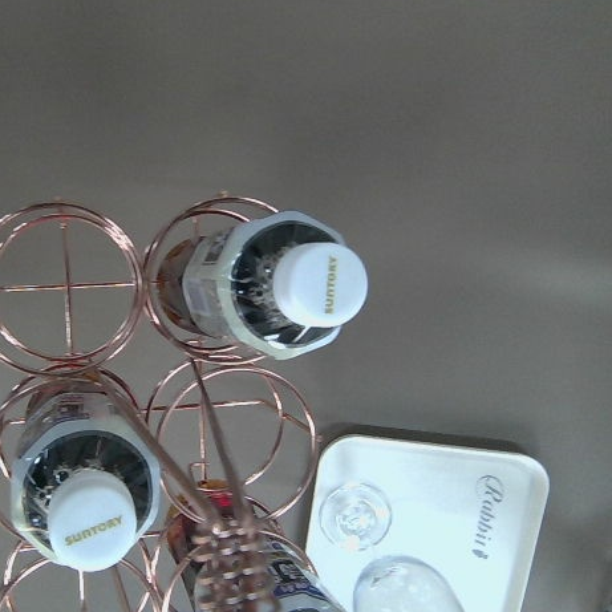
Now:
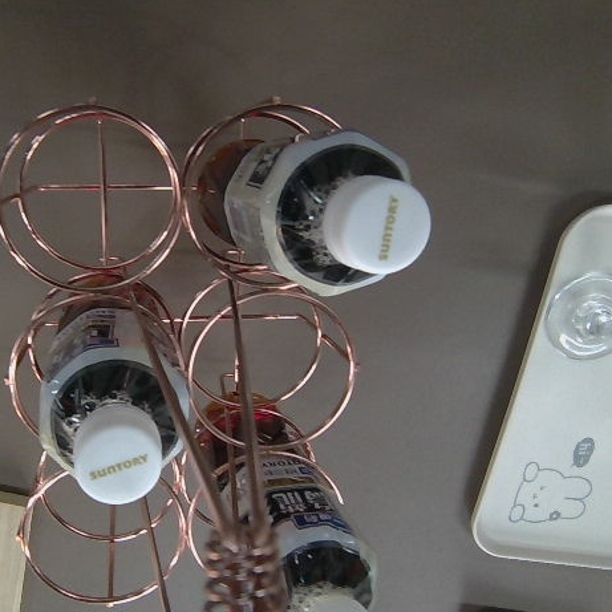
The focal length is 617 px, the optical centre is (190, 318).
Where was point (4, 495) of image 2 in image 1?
out of view
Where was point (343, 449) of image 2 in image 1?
out of view
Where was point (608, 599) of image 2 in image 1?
out of view
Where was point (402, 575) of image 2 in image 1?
out of view
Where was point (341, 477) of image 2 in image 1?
out of view
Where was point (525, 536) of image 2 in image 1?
out of view
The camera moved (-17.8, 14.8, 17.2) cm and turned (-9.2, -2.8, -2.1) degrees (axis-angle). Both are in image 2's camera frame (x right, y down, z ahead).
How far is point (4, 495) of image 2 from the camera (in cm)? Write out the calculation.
In image 1: out of view, so can't triangulate
Depth by eye ~ 53.0 cm
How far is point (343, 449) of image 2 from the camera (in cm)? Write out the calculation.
In image 1: out of view, so can't triangulate
Depth by eye ~ 51.7 cm
